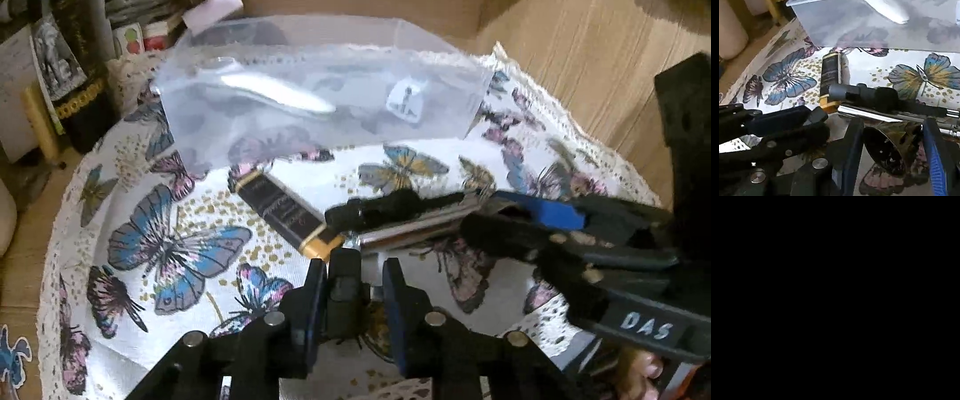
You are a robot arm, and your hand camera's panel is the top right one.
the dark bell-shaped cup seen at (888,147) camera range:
4.6 inches
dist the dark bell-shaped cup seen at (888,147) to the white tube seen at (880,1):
4.9 inches
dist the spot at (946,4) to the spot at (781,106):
7.7 inches
